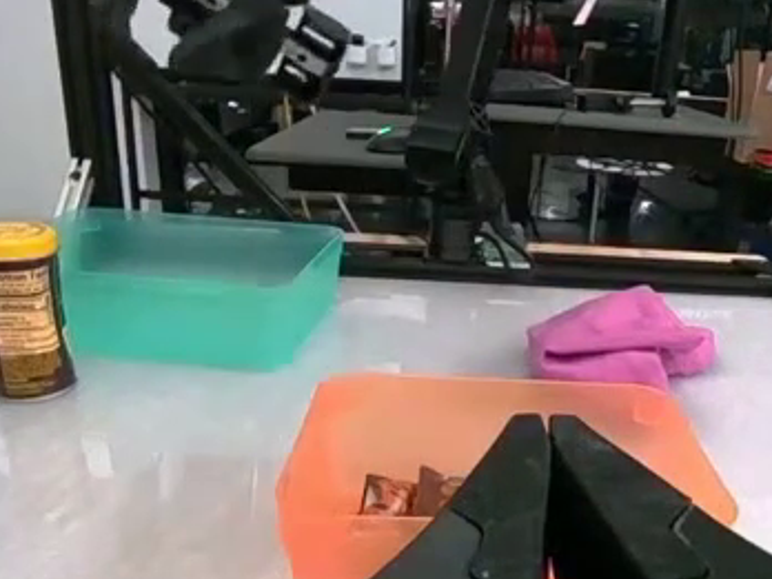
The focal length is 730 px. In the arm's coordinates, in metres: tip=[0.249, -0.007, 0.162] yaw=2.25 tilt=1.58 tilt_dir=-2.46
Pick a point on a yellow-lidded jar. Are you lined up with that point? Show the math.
Yellow-lidded jar: at (9, 245)
Going straight down, the gripper lands: below the picture
Gap right in the picture ≈ -0.275 m
Gap up in the picture ≈ 0.304 m
Picture right, in the arm's axes = (cos(yaw), sin(yaw)) = (cos(2.25), sin(2.25)) = (-0.628, 0.778)
Picture up, in the arm's axes = (-sin(yaw), cos(yaw)) = (-0.778, -0.628)
Move = gap right × picture right + gap up × picture up = -0.275 × (-0.628, 0.778) + 0.304 × (-0.778, -0.628) = (-0.064, -0.405) m
New position = tip + move = (0.249, -0.007) + (-0.064, -0.405) = (0.185, -0.412) m
Distance to move = √((-0.064)² + (-0.405)²) = 0.410 m
Lined up (within 0.02 m)? 0.410 ≥ 0.02, so no
